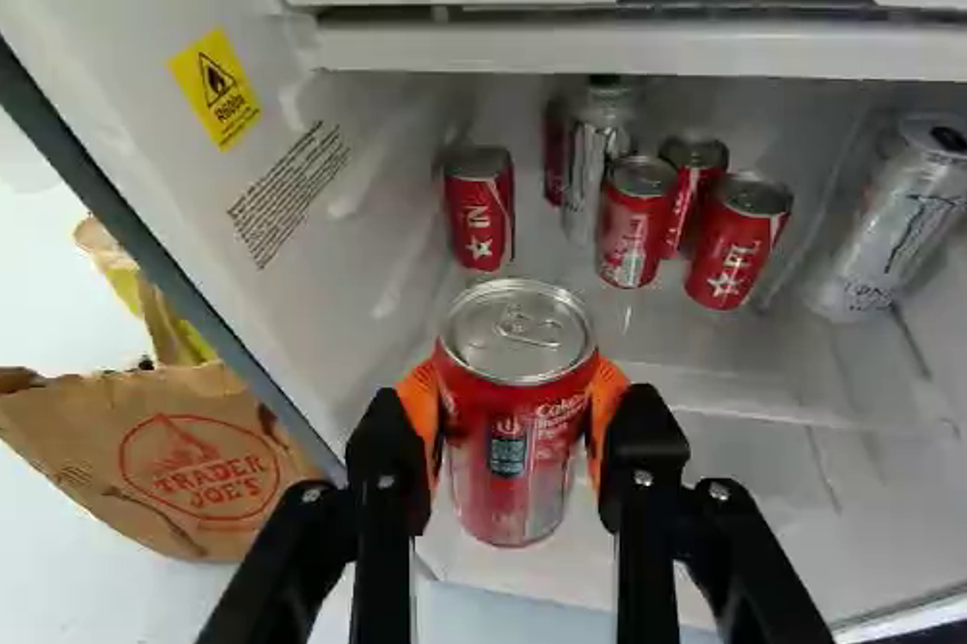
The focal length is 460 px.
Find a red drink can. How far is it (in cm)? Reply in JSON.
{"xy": [520, 461], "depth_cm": 16.8}
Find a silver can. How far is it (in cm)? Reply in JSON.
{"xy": [937, 172], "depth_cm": 27.4}
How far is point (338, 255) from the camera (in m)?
0.250
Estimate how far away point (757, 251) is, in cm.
34.3
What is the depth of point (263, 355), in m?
0.212
